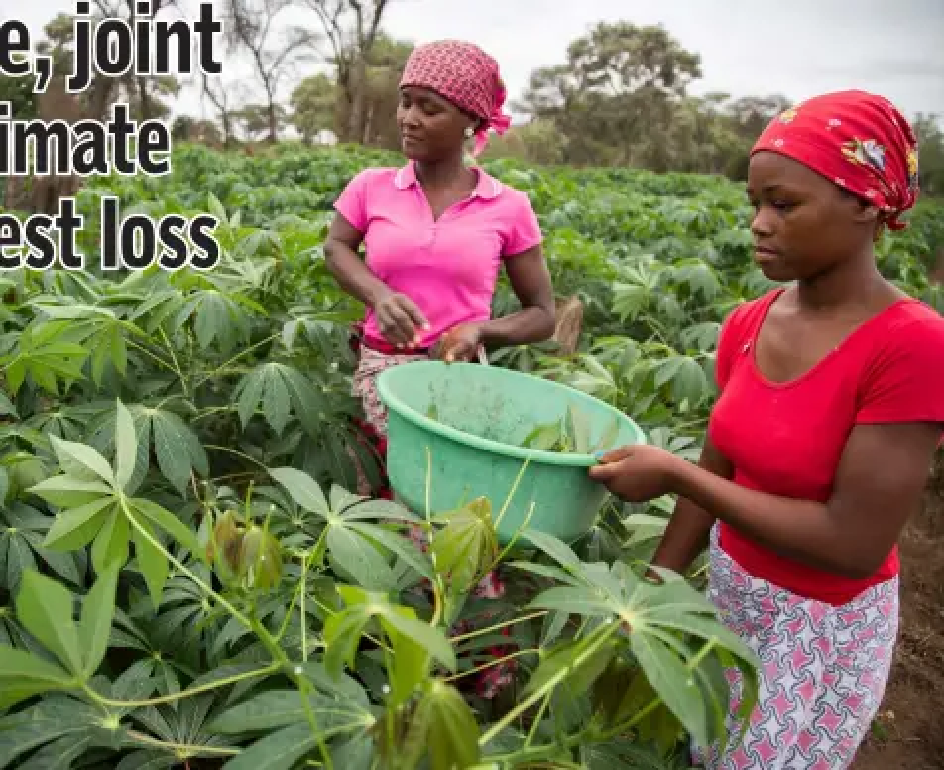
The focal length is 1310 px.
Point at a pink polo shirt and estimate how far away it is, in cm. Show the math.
Location: (437, 245)
Edges: (336, 209), (538, 243)
Size in pixels = √((538 − 336)² + (243 − 209)²) = 205 px
Physical size ≈ 39.8 cm
Depth = focal length × physical size / size in pixels = 1310 × 39.8 / 205 = 254.3 cm
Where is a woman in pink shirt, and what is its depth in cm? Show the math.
Location: (437, 231)
Edges: (381, 449), (453, 40)
Size in pixels = √((453 − 381)² + (449 − 40)²) = 415 px
Physical size ≈ 80.2 cm
Depth = focal length × physical size / size in pixels = 1310 × 80.2 / 415 = 253.2 cm
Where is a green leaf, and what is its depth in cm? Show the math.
Location: (286, 713)
Edges: (213, 721), (367, 713)
Size in pixels = √((367 − 213)² + (721 − 713)²) = 154 px
Physical size ≈ 18.0 cm
Depth = focal length × physical size / size in pixels = 1310 × 18.0 / 154 = 153.1 cm
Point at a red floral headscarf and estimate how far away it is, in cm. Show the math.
Location: (853, 147)
Edges: (784, 112), (917, 181)
Size in pixels = √((917 − 784)² + (181 − 112)²) = 150 px
Physical size ≈ 20.1 cm
Depth = focal length × physical size / size in pixels = 1310 × 20.1 / 150 = 175.5 cm
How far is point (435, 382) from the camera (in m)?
2.243
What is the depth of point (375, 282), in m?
2.488
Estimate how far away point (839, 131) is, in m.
1.739
